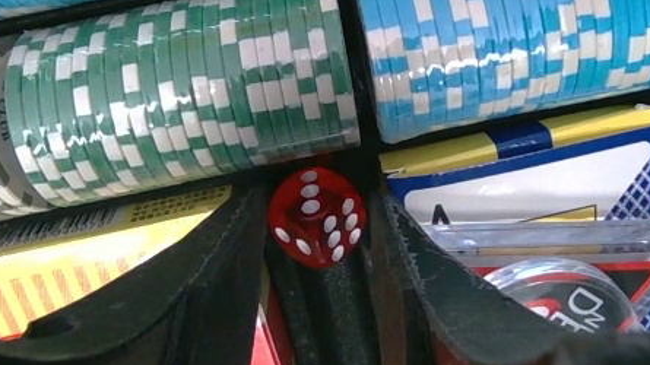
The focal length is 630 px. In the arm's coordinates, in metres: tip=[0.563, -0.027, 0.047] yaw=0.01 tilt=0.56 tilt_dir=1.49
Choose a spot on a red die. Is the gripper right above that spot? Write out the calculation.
Red die: pixel (316, 219)
Spot straight below the gripper: (316, 200)
Error right in the image ≈ 0.000 m
Error up in the image ≈ -0.004 m
Image right, in the arm's axes = (cos(yaw), sin(yaw)) = (cos(0.01), sin(0.01)) = (1.000, 0.010)
Image up, in the arm's axes = (-sin(yaw), cos(yaw)) = (-0.010, 1.000)
Move = error right × image right + error up × image up = 0.000 × (1.000, 0.010) + (-0.004) × (-0.010, 1.000) = (0.000, -0.004) m
New position = tip + move = (0.563, -0.027) + (0.000, -0.004) = (0.563, -0.031) m
Length of the move = √(0.000² + (-0.004)²) = 0.004 m
Lined up (within 0.02 m)? 0.004 < 0.02, so yes
